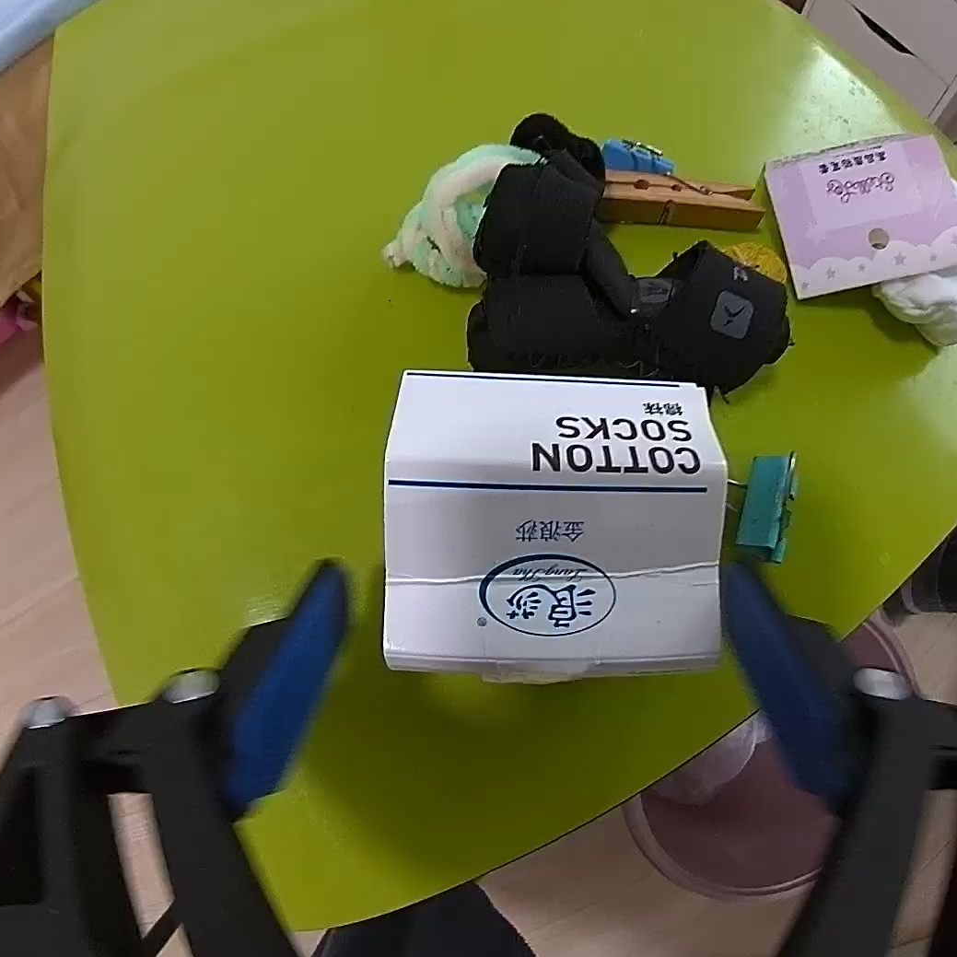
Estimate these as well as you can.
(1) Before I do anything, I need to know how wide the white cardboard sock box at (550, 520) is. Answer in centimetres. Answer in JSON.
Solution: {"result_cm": 6.5}
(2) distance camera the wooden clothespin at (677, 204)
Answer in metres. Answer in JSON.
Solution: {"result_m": 0.167}
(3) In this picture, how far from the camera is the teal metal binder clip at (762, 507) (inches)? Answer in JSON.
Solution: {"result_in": 5.4}
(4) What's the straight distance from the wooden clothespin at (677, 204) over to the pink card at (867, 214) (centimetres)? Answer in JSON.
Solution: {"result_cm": 6.2}
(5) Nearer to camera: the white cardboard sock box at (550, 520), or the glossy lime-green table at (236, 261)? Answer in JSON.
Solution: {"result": "white cardboard sock box"}
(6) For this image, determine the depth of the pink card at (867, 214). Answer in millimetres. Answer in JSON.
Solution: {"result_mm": 148}
